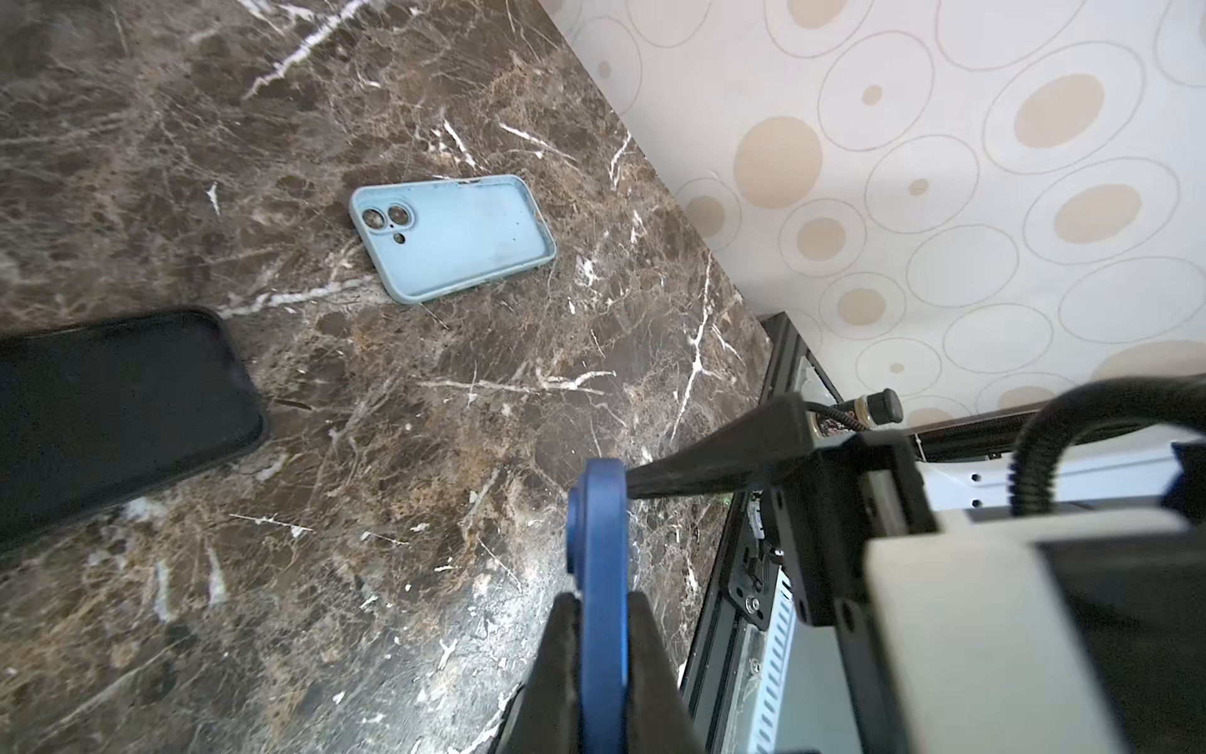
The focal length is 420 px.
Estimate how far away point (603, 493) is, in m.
0.08
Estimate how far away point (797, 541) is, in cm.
16.4
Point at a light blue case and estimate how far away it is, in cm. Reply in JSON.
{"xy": [450, 234], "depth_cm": 31.0}
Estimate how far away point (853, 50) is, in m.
0.44
